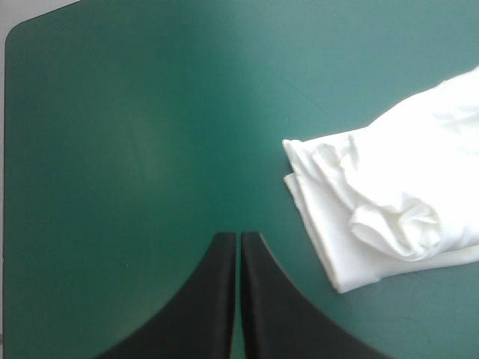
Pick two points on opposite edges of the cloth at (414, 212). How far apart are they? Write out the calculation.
True size ≈ 16.6 cm
Opposite edges: (379, 117), (435, 267)
Apparent size = √((435 - 379)² + (267 - 117)²) = 160 px
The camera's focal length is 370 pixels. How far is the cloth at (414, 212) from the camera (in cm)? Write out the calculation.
Depth = focal length · true size / apparent size = 370 · 16.6 / 160 = 38.4 cm
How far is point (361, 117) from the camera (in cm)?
42.6
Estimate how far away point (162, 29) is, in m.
0.54
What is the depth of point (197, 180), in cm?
44.7
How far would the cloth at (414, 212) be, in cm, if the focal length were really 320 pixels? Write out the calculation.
Depth = focal length · true size / apparent size = 320 · 16.6 / 160 = 33.2 cm
